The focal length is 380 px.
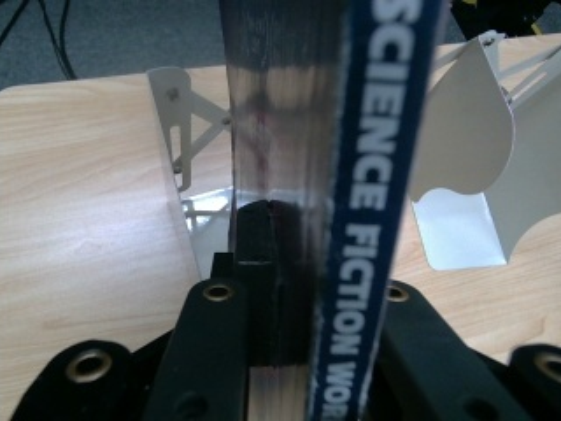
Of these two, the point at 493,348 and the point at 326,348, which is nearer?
the point at 326,348

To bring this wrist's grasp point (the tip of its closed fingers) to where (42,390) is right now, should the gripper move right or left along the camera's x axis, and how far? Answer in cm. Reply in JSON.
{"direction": "left", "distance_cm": 3.3}

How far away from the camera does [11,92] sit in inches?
13.69

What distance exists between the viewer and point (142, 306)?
1.008 feet

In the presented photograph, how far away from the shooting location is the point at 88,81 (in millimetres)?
369

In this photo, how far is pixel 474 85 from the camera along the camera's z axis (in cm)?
28.6

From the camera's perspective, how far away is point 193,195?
0.350 metres

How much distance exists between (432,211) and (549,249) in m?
0.130

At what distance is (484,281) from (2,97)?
501 mm

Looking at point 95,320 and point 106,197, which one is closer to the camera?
point 95,320

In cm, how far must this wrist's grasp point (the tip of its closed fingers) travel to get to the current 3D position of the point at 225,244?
23.1

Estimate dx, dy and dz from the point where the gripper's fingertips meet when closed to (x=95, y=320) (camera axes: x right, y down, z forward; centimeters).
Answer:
(-14.9, 8.1, 18.1)

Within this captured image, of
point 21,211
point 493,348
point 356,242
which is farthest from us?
point 493,348

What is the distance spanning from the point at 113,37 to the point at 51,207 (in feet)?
3.341

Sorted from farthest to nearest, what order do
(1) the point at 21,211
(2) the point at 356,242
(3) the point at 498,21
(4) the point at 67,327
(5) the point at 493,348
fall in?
1. (3) the point at 498,21
2. (5) the point at 493,348
3. (1) the point at 21,211
4. (4) the point at 67,327
5. (2) the point at 356,242

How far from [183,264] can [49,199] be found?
133 mm

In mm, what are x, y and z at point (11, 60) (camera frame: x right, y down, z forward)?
(-779, -435, 1027)

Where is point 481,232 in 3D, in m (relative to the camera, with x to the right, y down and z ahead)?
(0.202, 0.022, 0.405)

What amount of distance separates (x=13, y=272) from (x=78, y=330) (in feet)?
0.241

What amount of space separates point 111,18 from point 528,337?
1311 mm

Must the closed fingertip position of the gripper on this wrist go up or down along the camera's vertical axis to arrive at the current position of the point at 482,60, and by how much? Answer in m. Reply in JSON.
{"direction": "up", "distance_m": 0.112}

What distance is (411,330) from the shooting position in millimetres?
67

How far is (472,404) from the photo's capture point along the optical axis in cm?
5.2

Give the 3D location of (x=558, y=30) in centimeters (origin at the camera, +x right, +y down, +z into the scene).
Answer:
(96.8, -63.1, 142.4)

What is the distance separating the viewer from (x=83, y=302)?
29.7cm

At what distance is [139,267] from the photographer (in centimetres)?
31.7
